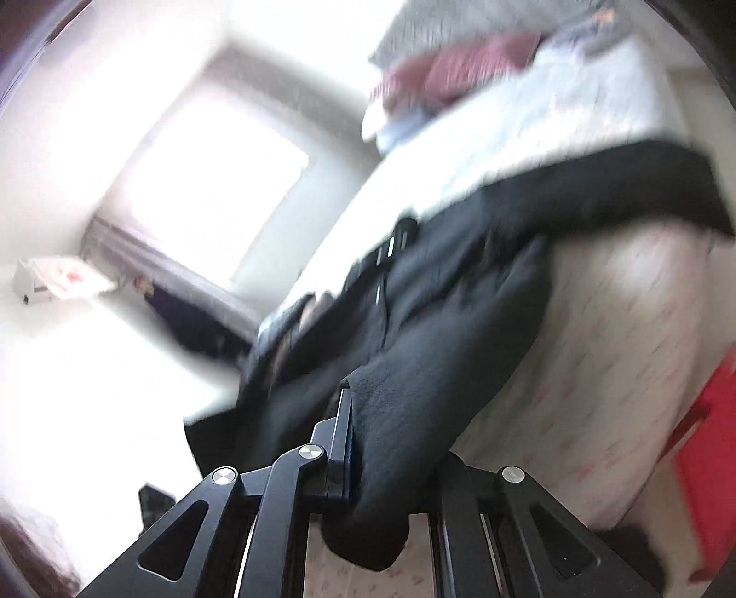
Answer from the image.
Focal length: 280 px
camera depth of the spot at pixel (414, 199) = 0.85 metres
depth order the spot at pixel (166, 241) vs the spot at pixel (137, 409) - farther = the spot at pixel (166, 241)
nearer to lens (the spot at pixel (241, 254) / the spot at pixel (457, 186)) = the spot at pixel (457, 186)
3D dist the spot at pixel (200, 397) to the spot at pixel (457, 186) = 1.97 metres
estimated depth of the spot at pixel (200, 397) = 1.71 metres
